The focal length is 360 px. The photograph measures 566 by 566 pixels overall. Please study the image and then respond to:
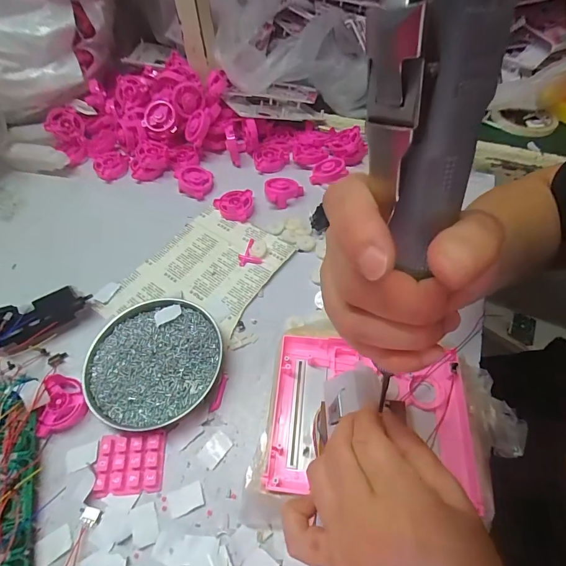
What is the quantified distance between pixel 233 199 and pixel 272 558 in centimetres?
39.9

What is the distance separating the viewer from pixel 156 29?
0.629 metres

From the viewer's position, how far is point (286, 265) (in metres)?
0.442

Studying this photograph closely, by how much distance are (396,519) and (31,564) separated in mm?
300

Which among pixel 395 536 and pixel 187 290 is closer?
pixel 395 536

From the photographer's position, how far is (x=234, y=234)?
18.68 inches

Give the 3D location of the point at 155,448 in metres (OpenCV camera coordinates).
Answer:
(-0.117, 0.152, 0.327)

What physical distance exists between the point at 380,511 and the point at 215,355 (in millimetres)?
229

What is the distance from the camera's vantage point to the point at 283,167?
547 millimetres

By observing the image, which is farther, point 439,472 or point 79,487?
point 79,487

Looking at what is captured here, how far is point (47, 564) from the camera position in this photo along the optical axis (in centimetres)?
28.7

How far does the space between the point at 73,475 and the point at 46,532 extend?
0.043 m

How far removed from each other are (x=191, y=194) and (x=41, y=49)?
29.7cm

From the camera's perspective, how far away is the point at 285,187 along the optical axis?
49.7 centimetres

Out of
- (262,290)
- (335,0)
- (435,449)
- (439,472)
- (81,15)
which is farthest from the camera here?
(335,0)

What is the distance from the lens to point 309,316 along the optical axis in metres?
0.402

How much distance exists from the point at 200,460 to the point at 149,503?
5.2cm

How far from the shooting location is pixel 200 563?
0.282 meters

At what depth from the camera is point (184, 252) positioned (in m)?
0.460

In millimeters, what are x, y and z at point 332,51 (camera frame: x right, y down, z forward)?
(79, -370, 569)

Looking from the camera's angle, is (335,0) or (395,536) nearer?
(395,536)

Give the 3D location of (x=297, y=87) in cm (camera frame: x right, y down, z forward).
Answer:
(2.5, -34.1, 62.2)

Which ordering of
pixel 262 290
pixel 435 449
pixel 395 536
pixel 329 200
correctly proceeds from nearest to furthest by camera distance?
pixel 329 200, pixel 395 536, pixel 435 449, pixel 262 290
